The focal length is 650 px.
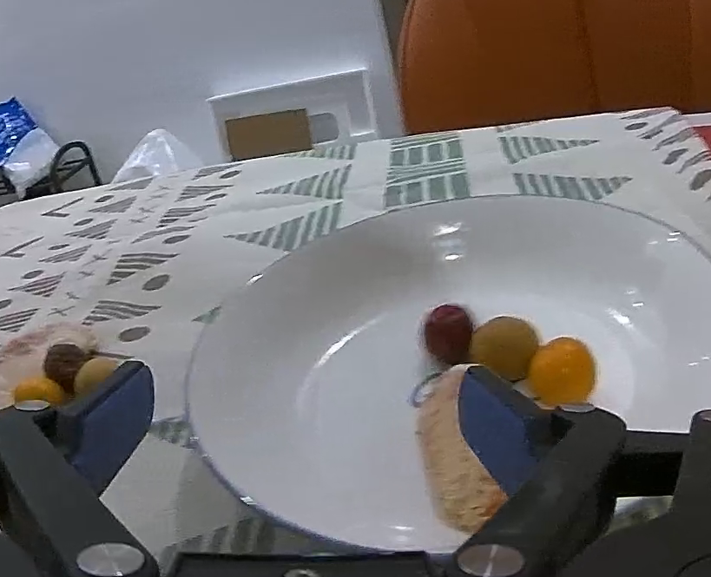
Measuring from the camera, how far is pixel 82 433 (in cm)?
9.7

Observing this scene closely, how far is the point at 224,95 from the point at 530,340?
1.683m

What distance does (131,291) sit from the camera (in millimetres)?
385

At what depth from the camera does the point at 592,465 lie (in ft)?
0.258

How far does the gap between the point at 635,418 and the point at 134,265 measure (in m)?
0.319

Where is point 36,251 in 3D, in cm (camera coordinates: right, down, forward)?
(-26.2, -2.7, 48.8)

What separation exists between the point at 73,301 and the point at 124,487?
0.183 m

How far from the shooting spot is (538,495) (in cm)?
7.3

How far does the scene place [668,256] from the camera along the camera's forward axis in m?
0.247

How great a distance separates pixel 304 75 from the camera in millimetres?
1733

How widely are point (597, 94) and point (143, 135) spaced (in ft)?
4.998

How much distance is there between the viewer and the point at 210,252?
1.296ft

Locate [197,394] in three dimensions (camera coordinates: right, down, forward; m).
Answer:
(-0.057, 0.039, 0.229)

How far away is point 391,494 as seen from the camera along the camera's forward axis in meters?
0.214

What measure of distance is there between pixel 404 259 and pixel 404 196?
117mm

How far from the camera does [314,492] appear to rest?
0.675 ft

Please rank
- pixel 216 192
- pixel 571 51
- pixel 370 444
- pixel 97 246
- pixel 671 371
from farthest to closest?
pixel 571 51
pixel 216 192
pixel 97 246
pixel 370 444
pixel 671 371

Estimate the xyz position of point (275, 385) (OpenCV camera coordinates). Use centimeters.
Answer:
(-3.2, 4.0, 26.1)

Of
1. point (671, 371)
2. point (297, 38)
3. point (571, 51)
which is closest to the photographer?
point (671, 371)

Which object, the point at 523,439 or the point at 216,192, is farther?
the point at 216,192

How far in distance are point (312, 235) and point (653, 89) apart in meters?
0.533

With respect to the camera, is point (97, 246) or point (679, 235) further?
point (97, 246)
